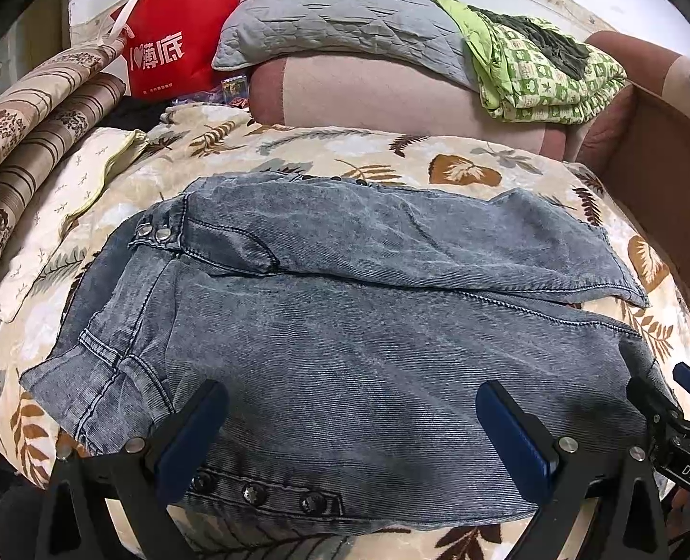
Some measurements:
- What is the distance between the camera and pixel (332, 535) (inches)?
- 4.7 in
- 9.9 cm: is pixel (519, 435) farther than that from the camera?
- No
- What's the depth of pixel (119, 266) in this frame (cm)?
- 22.0 cm
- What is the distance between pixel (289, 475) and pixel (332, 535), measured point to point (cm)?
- 4.8 cm
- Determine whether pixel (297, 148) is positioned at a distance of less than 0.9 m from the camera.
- Yes
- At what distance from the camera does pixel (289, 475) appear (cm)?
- 13.0 cm
